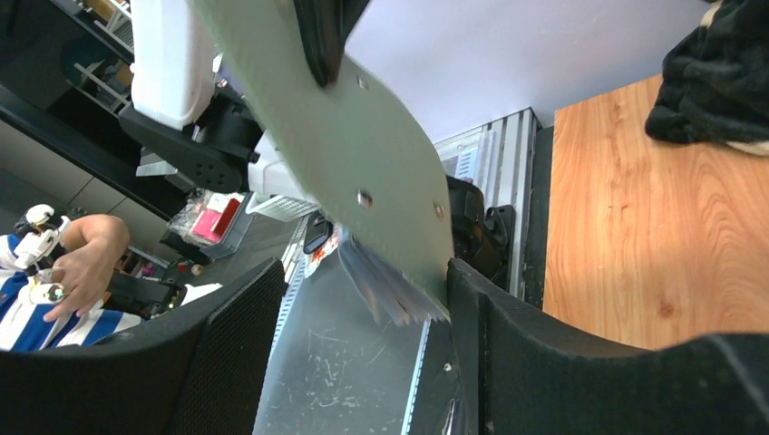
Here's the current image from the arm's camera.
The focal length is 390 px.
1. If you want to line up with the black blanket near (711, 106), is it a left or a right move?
right
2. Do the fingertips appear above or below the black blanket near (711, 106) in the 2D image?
below
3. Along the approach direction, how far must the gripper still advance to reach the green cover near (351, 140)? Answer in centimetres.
2 cm
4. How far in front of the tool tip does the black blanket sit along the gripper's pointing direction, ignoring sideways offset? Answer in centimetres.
26 cm
